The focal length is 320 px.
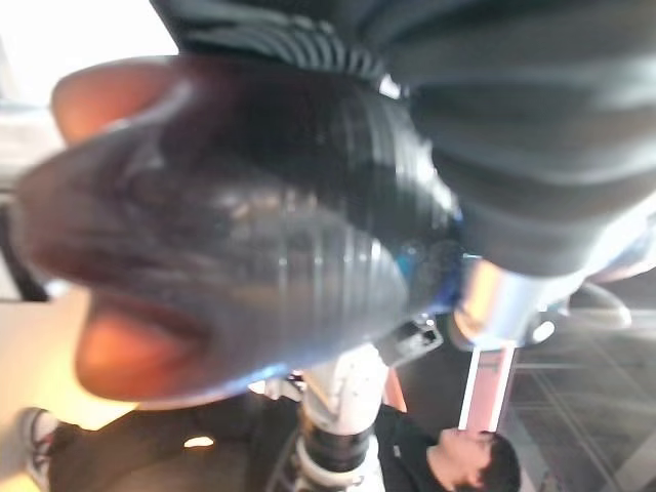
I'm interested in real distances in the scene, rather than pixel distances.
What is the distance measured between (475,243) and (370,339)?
0.037m

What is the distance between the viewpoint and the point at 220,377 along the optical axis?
0.241ft

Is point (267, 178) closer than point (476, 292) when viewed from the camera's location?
Yes

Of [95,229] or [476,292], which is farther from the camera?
[476,292]

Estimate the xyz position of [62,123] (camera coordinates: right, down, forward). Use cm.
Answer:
(-6.3, -3.2, 7.3)

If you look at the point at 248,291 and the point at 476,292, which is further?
the point at 476,292

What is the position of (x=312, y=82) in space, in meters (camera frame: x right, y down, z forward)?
(-0.005, -0.041, 0.072)

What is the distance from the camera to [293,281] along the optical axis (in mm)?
69

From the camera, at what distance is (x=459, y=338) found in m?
0.110

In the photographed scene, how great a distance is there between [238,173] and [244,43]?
1.17 inches

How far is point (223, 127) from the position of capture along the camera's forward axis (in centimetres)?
6.6

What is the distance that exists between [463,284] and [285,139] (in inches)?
2.52

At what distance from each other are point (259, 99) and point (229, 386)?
65 mm

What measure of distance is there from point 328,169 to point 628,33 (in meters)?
0.050

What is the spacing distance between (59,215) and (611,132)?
96 millimetres

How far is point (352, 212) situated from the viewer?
0.238ft

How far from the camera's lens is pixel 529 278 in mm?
77

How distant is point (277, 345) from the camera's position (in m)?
0.073

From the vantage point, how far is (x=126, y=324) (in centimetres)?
7.0

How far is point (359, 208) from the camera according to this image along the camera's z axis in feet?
0.240

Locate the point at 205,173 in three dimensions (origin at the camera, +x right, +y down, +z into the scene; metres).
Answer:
(-0.026, -0.018, 0.064)
